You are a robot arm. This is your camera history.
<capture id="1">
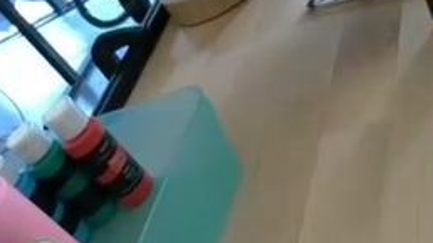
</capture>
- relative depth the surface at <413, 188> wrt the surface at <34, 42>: -273cm
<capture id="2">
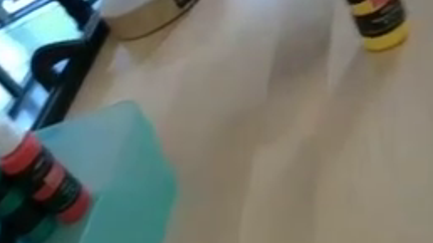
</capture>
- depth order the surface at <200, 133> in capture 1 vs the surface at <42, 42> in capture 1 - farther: the surface at <42, 42> in capture 1
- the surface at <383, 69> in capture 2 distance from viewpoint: 37cm
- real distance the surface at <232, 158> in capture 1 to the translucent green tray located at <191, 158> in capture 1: 5cm
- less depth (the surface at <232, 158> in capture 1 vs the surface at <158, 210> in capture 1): the surface at <158, 210> in capture 1
